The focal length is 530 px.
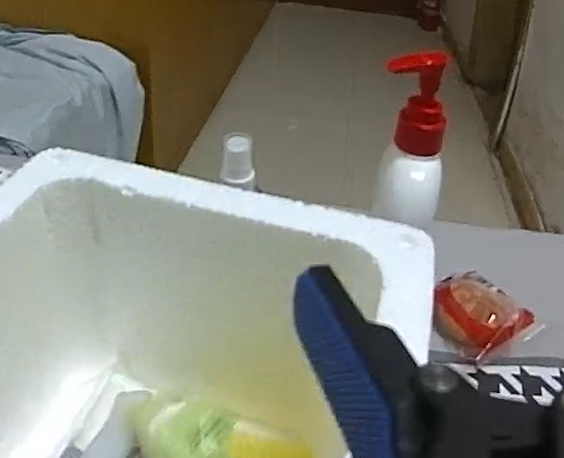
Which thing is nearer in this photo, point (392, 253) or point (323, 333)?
point (323, 333)

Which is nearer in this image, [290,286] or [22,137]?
[290,286]

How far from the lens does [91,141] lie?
1207 millimetres

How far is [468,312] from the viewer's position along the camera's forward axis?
0.37m

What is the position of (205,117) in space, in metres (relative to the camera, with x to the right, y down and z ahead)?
(-0.309, -0.449, 2.101)

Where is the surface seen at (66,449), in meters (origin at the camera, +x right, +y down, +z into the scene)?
(-0.102, 0.119, 0.243)

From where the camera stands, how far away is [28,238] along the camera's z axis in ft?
0.67

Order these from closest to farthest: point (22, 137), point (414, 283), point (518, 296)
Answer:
point (414, 283), point (518, 296), point (22, 137)

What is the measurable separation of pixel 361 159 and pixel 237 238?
6.148 ft

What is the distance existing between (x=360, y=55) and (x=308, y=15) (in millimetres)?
744

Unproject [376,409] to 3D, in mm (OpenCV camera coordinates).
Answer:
(17, 30, 84)

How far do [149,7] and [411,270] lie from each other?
130.7cm

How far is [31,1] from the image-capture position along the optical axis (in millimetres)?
1262

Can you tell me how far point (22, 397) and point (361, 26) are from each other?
3.46m

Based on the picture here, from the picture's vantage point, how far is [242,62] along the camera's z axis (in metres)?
2.67

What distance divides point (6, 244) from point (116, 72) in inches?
46.52

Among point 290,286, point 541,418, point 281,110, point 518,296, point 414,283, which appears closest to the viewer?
point 541,418

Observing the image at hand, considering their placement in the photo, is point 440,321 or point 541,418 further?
point 440,321

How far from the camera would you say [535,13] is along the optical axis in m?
1.72

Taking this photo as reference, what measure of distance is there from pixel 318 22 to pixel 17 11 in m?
2.38

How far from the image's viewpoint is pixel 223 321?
0.24 meters

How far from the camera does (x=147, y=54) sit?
1339mm

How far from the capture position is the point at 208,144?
2.03m
